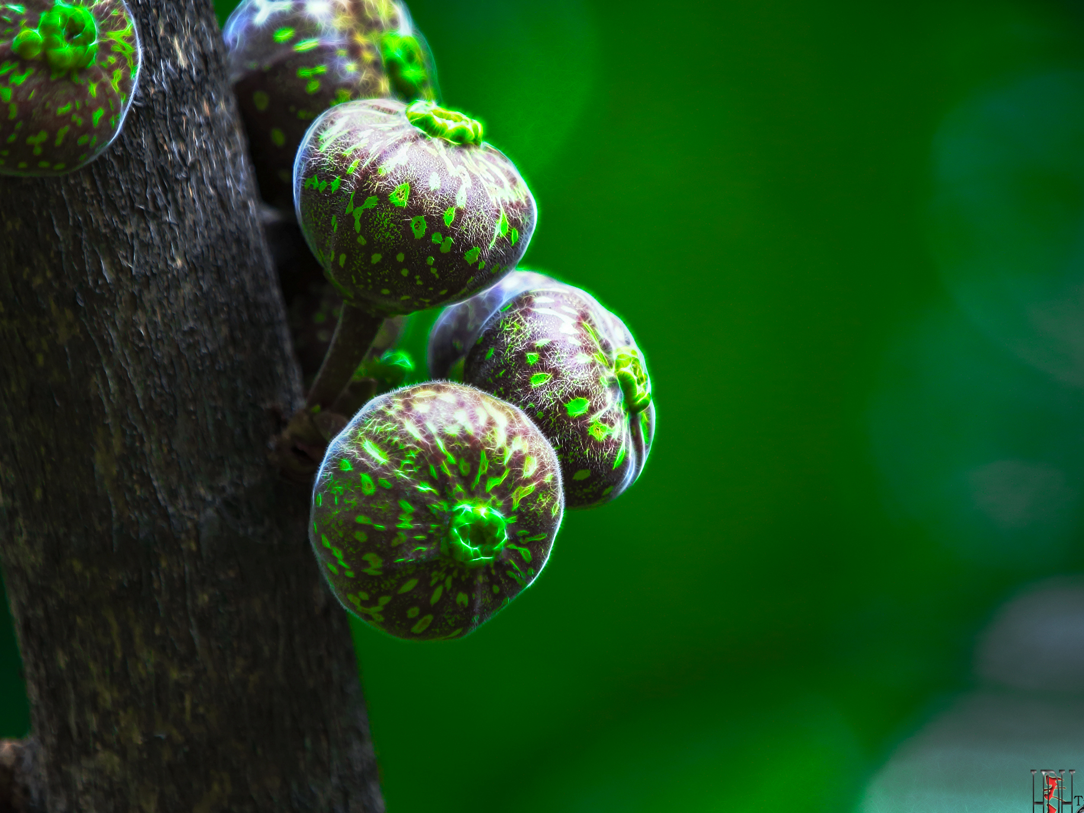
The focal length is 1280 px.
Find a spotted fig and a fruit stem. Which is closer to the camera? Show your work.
Spotted fig: pixel (434, 509), depth ≈ 16.6 cm
Fruit stem: pixel (343, 355), depth ≈ 19.6 cm
Comparison: 16.6 < 19.6
Closer to the camera: spotted fig
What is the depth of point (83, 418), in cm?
19.4
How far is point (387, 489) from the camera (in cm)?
16.7
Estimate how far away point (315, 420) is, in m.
0.196
